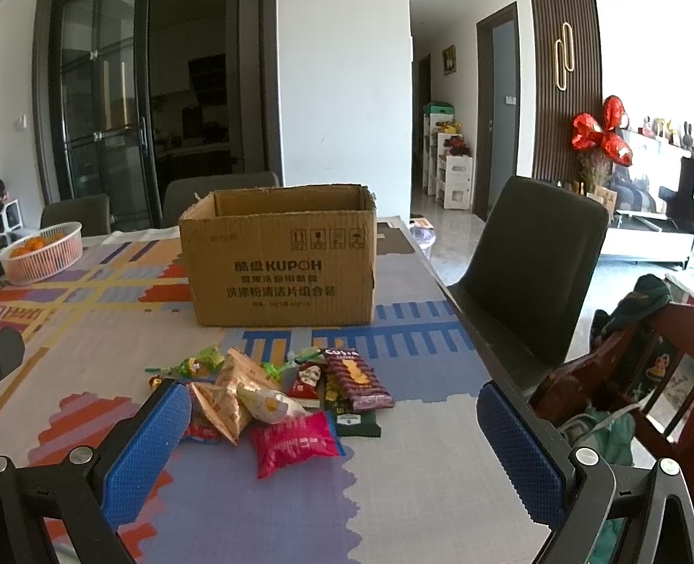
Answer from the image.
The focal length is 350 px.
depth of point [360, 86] Maybe 1.379 m.
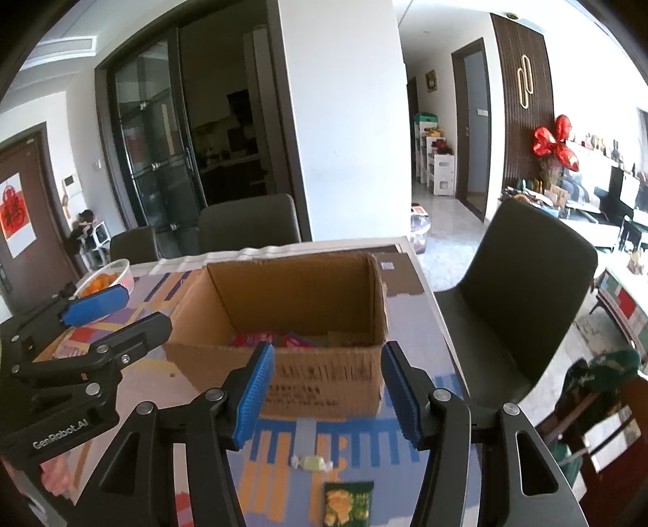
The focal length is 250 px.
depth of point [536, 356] Maybe 0.431 m.
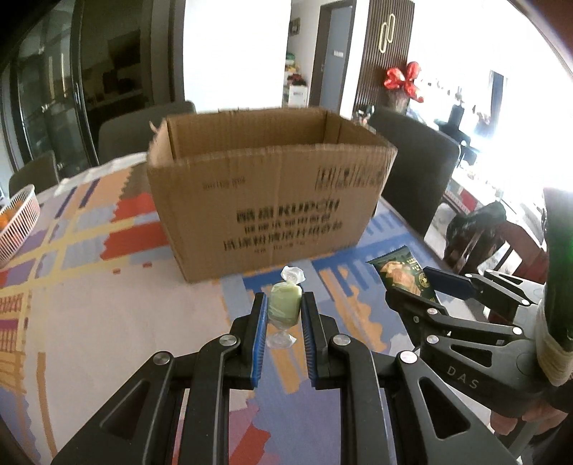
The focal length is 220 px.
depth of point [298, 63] Maybe 2.838 m.
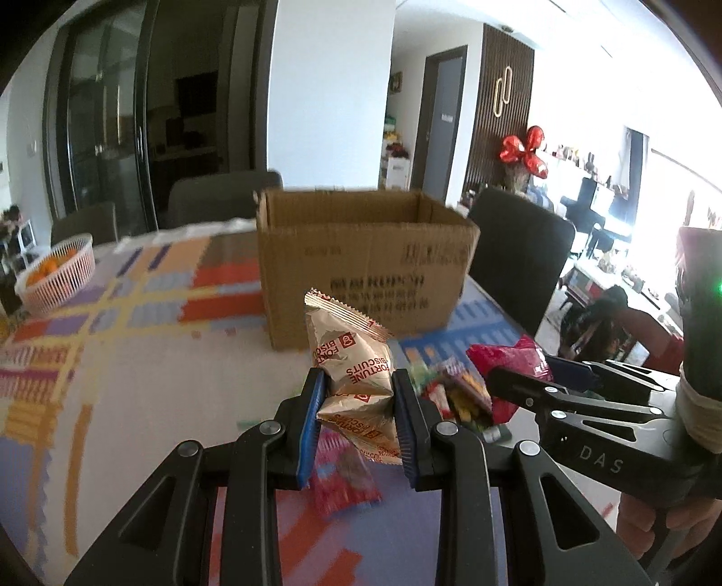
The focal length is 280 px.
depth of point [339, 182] Maybe 1.387 m.
